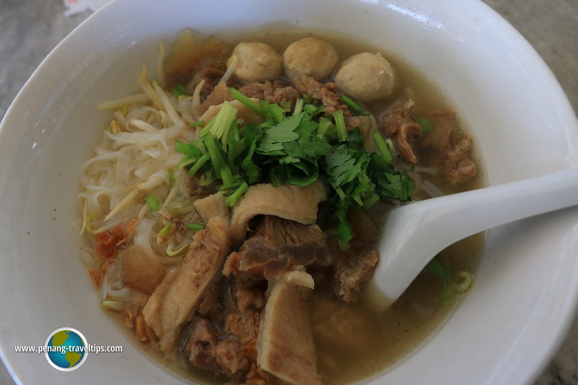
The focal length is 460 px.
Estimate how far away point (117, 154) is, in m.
0.171
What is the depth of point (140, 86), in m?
0.184
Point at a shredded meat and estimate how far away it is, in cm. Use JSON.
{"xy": [277, 249], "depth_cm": 14.1}
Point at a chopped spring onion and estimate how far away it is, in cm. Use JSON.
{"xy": [223, 122], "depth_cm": 15.3}
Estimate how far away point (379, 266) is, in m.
0.148
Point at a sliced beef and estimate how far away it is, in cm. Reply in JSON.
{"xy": [187, 284], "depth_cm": 14.3}
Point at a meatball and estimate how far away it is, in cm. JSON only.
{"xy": [366, 77], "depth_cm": 17.6}
